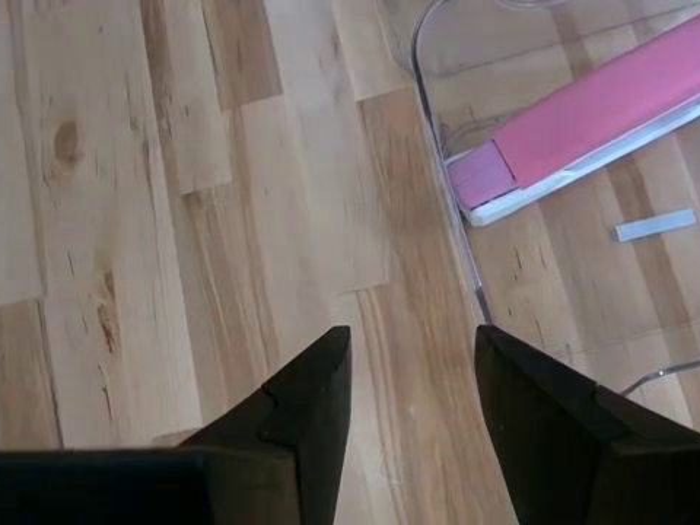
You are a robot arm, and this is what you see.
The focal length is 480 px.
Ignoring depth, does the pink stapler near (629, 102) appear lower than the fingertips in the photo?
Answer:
no
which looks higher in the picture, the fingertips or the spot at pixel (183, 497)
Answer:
the fingertips
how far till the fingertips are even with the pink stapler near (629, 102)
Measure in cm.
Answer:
12.8
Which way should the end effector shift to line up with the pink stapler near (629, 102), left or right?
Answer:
right
